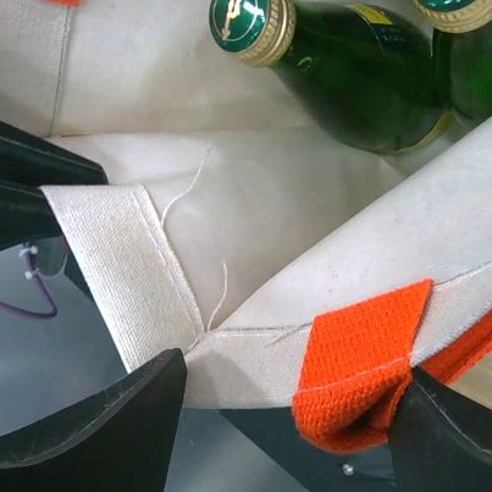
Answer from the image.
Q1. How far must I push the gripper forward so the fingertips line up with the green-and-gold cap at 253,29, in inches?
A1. Approximately 3.5 inches.

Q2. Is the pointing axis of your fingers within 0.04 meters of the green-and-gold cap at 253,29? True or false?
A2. False.

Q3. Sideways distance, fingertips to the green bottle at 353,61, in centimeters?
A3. Right by 3.0 centimeters.

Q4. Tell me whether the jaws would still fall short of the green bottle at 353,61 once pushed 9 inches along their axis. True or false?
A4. False.

